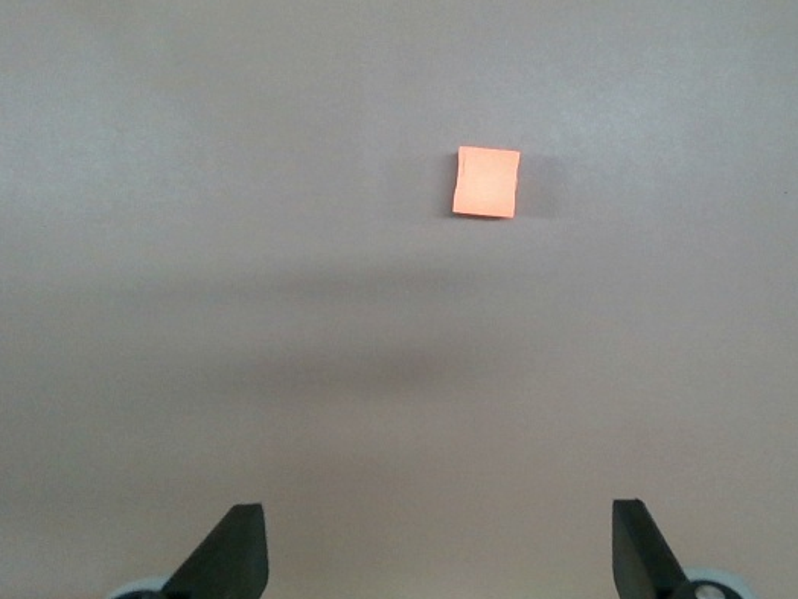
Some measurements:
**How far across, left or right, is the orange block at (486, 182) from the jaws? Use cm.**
right: 2.2 centimeters

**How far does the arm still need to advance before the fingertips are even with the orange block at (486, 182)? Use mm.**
426 millimeters

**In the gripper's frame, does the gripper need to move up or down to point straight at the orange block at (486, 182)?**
up

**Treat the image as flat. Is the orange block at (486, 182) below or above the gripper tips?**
above

